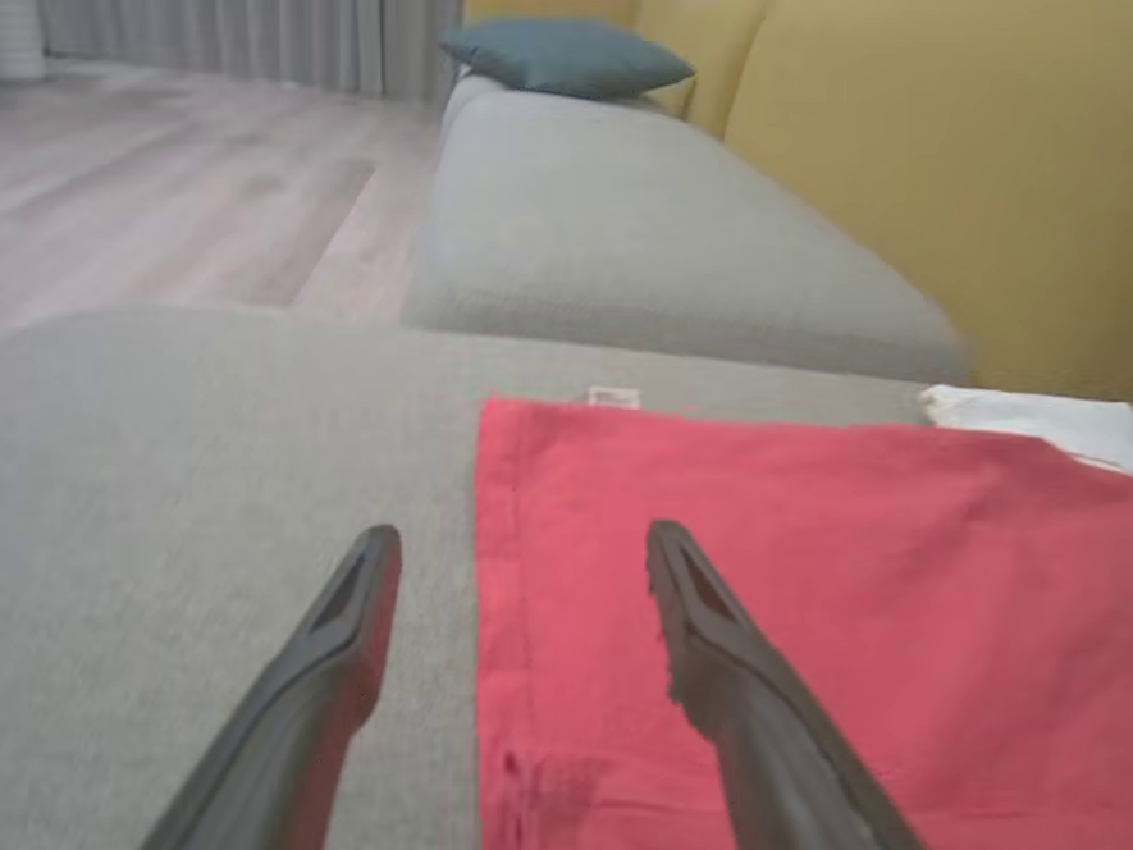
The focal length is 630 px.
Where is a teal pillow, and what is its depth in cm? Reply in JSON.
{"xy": [585, 59], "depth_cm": 141.0}
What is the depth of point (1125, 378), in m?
0.548
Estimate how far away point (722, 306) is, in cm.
56.3
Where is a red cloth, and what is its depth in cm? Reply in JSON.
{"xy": [1051, 625], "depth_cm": 21.3}
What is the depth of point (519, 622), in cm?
20.1
